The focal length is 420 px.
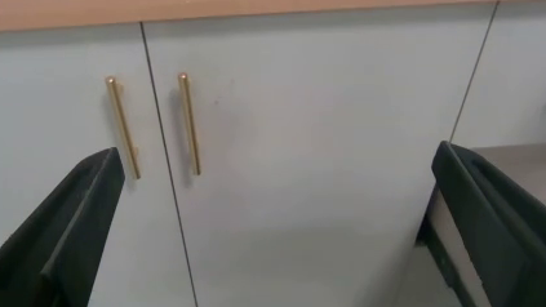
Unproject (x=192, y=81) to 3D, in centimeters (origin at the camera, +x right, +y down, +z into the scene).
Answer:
(-9.2, -8.1, 47.4)

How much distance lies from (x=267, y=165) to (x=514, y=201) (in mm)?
477

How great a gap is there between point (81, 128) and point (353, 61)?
0.33 m

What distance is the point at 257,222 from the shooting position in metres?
0.64

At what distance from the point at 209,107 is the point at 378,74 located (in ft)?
0.68

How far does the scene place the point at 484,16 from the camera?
48.7 centimetres

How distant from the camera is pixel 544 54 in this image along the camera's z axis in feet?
1.76

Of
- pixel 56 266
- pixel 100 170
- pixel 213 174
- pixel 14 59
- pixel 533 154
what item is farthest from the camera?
pixel 533 154

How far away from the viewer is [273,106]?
514mm

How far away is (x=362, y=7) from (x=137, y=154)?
0.32 metres

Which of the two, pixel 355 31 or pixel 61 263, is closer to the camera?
pixel 61 263

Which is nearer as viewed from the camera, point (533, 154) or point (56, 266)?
point (56, 266)

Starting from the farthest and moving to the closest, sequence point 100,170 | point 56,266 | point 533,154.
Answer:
point 533,154, point 100,170, point 56,266

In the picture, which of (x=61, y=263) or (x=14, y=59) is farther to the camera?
(x=14, y=59)

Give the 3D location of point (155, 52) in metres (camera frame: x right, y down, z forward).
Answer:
(-0.126, -0.108, 0.445)

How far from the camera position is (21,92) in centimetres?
44.4

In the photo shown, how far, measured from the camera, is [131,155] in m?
0.49

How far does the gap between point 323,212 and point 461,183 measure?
54.6cm

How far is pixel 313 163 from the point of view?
22.99 inches

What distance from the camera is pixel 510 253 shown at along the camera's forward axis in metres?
0.09

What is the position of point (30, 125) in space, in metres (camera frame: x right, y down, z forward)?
(-0.285, -0.033, 0.471)

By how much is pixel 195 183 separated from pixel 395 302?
54.0 cm

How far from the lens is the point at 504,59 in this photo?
530 mm
